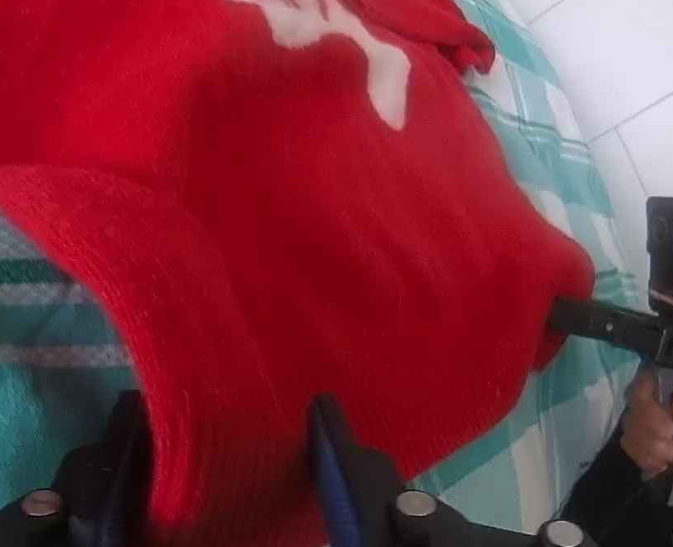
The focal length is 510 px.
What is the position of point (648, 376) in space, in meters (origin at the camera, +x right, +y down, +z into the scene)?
(0.211, 0.064, 0.286)

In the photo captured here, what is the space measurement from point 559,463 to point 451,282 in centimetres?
18.3

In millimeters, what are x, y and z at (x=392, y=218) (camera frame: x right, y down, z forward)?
(23, -22, 200)

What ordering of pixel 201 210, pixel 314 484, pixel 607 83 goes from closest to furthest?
1. pixel 314 484
2. pixel 201 210
3. pixel 607 83

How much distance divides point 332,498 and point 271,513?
21 millimetres

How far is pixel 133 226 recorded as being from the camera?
0.313 ft

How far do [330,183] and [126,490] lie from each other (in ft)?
0.430

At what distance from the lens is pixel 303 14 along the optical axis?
23.3 centimetres

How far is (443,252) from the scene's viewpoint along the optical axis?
21.8 centimetres

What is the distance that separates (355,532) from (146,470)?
0.146 ft

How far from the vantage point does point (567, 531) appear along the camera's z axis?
0.076 m

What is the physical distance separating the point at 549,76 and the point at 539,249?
1.445 ft

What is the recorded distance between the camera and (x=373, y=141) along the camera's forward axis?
221 mm

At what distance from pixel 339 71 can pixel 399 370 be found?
137mm

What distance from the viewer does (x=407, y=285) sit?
0.191 meters

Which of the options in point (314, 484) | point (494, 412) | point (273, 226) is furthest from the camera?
point (494, 412)

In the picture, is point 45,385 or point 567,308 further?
point 567,308

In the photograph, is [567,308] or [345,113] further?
[567,308]

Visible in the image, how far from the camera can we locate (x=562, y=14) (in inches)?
47.25

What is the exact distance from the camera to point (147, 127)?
12.6cm

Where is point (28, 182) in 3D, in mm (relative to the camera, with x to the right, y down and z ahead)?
(-63, -20, 91)

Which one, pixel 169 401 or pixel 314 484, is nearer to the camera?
pixel 169 401

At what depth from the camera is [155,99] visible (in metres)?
0.132
